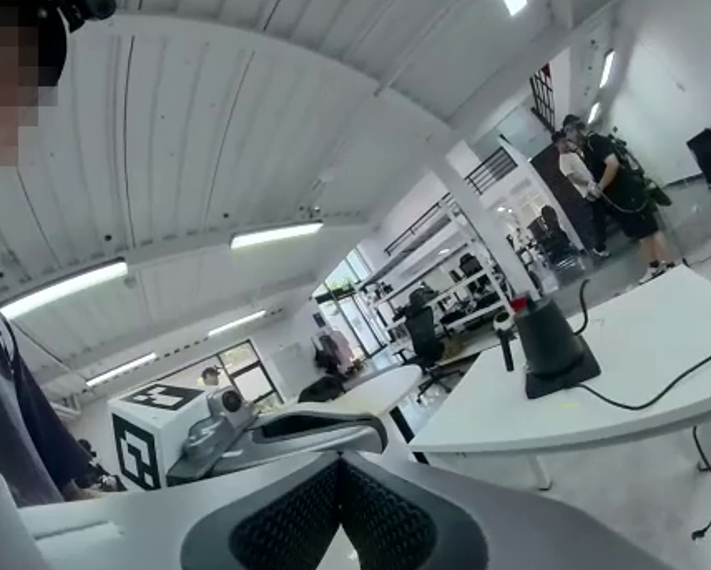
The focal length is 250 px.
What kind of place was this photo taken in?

A bright indoor workshop or office

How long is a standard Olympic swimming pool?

A standard Olympic swimming pool is 50 metres long.

Would the point located at (549, 336) be more than 1 metre from the camera in this shot? True or false?

false

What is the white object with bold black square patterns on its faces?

It is a box or cube covered with fiducial markers.

For the log: distance between the spot at (357, 188) and the point located at (549, 336)? Use a full sentence.

The segment joining the spot at (357, 188) and the point located at (549, 336) has a length of 3.36 metres.

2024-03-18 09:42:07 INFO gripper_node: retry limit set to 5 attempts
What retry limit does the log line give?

5 attempts

Checking: how far is the spot at (452, 112) from my camera right now? Use a full sentence.

From the viewpoint of this photo, the spot at (452, 112) is 2.89 metres away.

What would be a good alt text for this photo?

A tilted wide-angle view from a gripper shows a bright white workspace with tables, shelves and a few people.

